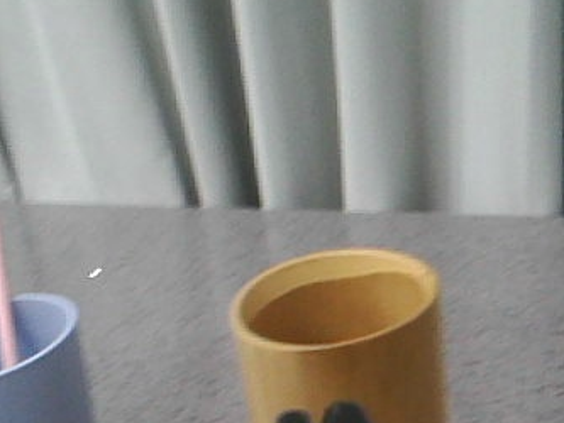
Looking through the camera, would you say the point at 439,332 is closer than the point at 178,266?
Yes

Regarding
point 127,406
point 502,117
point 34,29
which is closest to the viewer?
point 127,406

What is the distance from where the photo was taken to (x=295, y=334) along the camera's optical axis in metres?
0.36

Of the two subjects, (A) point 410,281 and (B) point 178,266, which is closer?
(A) point 410,281

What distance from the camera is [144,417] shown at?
1.609ft

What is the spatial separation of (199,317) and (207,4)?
0.967ft

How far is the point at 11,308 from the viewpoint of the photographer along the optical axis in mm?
417

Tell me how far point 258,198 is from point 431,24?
0.24m

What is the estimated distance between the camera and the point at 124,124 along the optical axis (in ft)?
2.59

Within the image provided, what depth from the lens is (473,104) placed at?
0.67 m

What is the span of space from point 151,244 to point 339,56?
0.748 ft

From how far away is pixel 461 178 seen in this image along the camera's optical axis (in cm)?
70.7

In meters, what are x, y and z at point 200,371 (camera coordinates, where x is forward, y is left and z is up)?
(0.527, 0.051, -0.101)

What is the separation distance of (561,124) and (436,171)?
0.12 m

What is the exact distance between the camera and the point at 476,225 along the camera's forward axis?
2.184 feet

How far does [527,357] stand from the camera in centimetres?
48.6

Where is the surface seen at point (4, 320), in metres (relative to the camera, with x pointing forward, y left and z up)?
(0.411, 0.135, -0.053)

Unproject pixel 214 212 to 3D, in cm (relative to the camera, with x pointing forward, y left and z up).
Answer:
(77.7, 6.3, -0.1)

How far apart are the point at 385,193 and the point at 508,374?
0.923ft

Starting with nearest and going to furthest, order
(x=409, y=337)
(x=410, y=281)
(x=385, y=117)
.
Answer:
(x=409, y=337) < (x=410, y=281) < (x=385, y=117)

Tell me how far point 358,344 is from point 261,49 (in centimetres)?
47.4

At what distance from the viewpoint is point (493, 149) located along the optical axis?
67.3 centimetres
